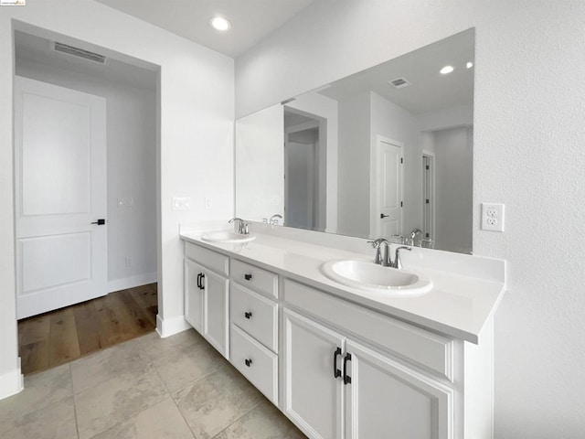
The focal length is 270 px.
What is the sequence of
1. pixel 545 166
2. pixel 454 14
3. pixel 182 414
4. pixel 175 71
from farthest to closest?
pixel 175 71 → pixel 182 414 → pixel 454 14 → pixel 545 166

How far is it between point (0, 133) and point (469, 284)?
2541 millimetres

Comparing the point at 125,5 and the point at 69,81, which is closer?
the point at 125,5

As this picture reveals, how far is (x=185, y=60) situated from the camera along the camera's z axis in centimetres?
227

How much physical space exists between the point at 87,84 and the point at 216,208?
2110 millimetres

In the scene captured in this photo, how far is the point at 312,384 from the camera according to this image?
46.3 inches

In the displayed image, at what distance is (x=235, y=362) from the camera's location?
65.4 inches

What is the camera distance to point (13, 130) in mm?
1584

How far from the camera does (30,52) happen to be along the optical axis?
96.0 inches

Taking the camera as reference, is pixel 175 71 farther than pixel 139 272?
No

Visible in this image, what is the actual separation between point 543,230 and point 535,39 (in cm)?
72

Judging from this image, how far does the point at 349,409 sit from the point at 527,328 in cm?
77

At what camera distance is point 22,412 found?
145cm

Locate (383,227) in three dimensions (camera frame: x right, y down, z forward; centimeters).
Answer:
(52, 4, 154)

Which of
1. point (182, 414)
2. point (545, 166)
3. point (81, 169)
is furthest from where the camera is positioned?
point (81, 169)

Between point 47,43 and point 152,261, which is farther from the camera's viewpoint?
point 152,261

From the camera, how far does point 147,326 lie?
238 centimetres

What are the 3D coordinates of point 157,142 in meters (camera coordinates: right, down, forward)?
(-1.12, -0.64, 2.23)

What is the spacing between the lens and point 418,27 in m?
1.30

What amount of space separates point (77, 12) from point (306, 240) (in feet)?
7.12

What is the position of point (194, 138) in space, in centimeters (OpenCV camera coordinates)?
(-86, -71, 234)

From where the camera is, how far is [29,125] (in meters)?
2.42

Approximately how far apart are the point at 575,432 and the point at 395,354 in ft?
2.49
